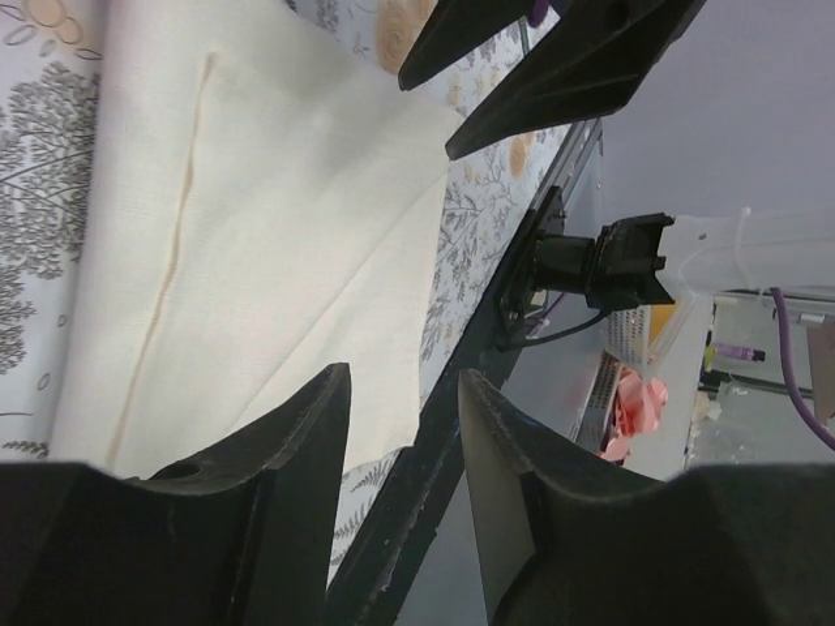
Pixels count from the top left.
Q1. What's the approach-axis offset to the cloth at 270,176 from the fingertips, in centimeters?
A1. 12.3 cm or so.

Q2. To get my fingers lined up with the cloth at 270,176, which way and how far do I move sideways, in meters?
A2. Looks like 0.064 m to the left.

